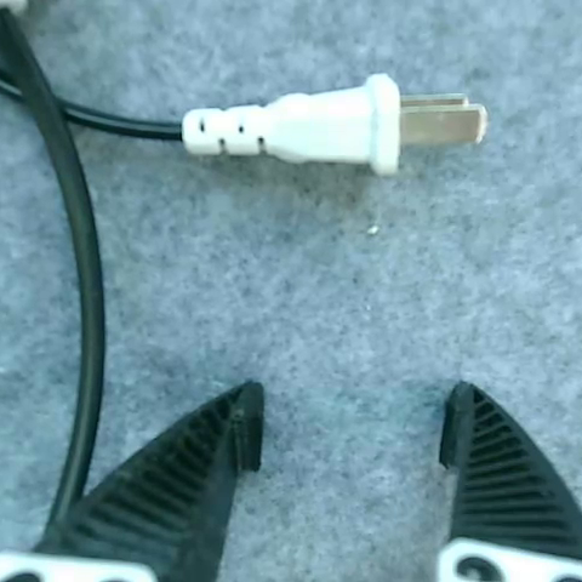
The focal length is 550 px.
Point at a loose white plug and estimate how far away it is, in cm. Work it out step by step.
Position in the image: (312, 121)
Endpoints: (227, 107), (483, 134)
Size in the image = sqrt((483 - 227)^2 + (134 - 107)^2) = 257 px
True size: about 5.2 cm
Depth = focal length * true size / size in the image = 550 * 5.2 / 257 = 11.1 cm
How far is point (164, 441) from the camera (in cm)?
9.8
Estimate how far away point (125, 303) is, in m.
0.125
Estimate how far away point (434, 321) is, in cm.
13.0
